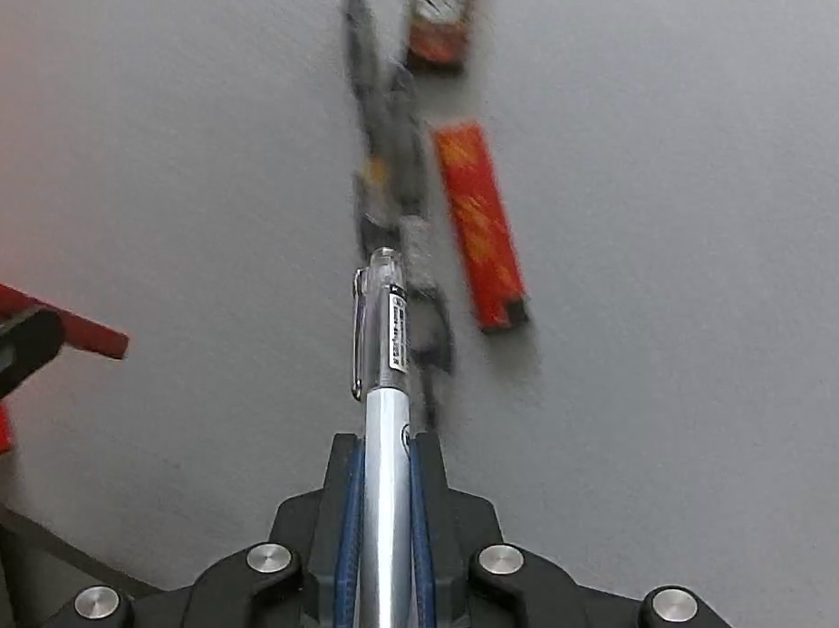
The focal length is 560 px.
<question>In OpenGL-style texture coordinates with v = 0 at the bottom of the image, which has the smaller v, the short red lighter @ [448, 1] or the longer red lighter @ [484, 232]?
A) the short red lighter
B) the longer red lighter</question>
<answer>B)</answer>
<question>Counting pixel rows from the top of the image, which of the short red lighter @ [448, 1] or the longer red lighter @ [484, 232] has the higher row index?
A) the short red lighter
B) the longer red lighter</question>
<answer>B)</answer>
